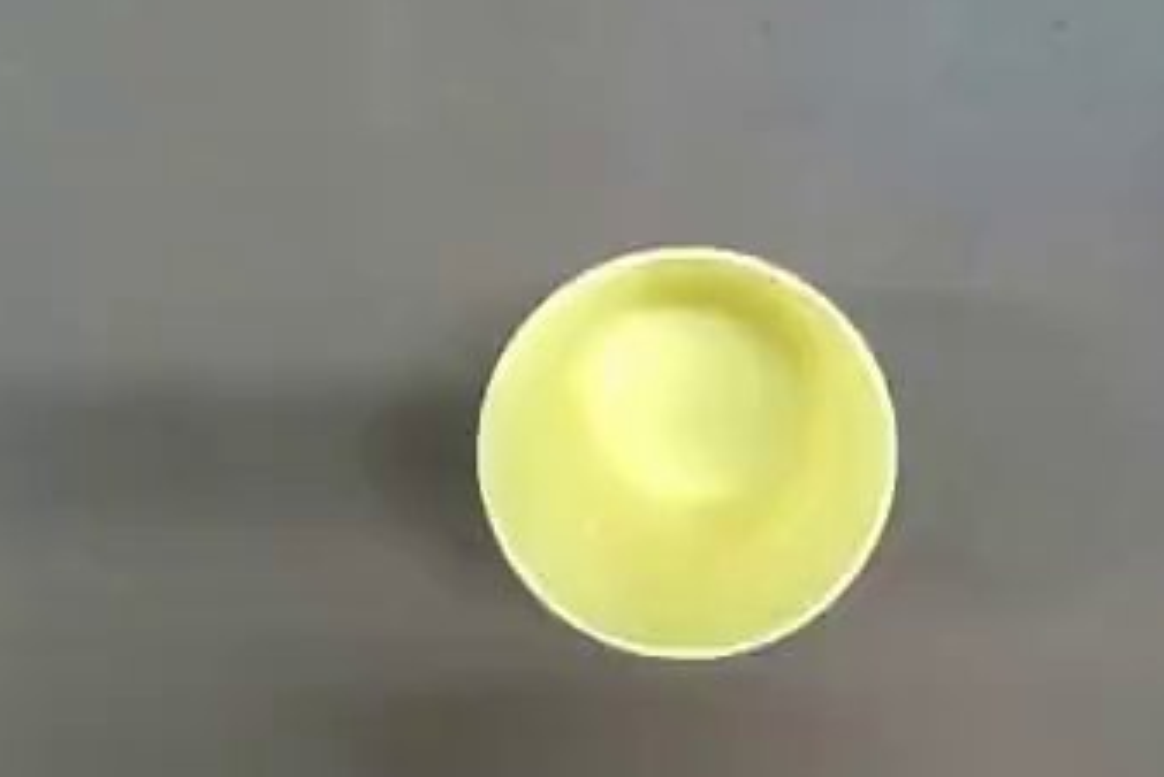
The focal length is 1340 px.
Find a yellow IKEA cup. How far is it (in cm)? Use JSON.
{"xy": [692, 461], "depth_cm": 31.8}
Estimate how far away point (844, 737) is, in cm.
33.9
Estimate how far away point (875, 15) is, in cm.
30.6
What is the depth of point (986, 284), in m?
0.319
